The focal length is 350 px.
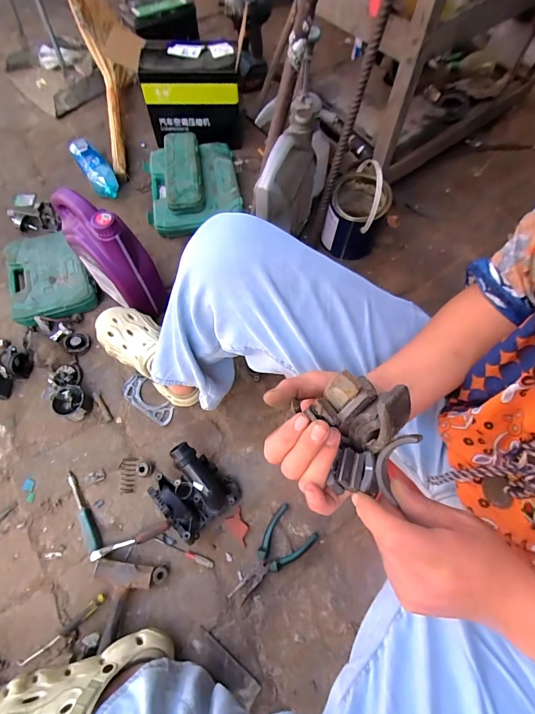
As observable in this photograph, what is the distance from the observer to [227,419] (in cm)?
77.8

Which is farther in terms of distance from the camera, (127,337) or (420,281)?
(420,281)

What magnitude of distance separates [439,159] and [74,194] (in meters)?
1.031

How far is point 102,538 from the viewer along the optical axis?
66.8 cm

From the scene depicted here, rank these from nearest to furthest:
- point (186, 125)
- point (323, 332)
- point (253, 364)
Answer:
1. point (323, 332)
2. point (253, 364)
3. point (186, 125)

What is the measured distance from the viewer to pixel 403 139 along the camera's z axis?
0.871 meters

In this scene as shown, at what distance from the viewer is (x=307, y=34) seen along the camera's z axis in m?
0.664

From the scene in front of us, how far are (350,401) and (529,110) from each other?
150.6 cm

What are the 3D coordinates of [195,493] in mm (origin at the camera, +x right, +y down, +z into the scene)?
(-136, 256, 666)

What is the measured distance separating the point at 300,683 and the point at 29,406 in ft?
2.429

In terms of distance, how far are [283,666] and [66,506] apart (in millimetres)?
487

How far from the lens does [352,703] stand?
0.956ft

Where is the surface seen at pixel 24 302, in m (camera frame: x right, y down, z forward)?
(-0.555, -0.124, 0.810)

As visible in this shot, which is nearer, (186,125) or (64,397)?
(64,397)

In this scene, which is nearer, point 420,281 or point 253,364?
point 253,364

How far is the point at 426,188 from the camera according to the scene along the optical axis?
3.417 feet

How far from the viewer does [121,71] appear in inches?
42.38

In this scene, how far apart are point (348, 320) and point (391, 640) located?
0.305m

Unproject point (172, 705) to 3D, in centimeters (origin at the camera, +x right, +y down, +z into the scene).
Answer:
(-12.2, 44.7, 45.5)

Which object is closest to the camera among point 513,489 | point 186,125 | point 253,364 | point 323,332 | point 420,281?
point 513,489

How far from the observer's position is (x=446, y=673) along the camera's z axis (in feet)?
0.961

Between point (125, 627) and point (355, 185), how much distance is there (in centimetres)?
105.9

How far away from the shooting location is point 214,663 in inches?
23.32
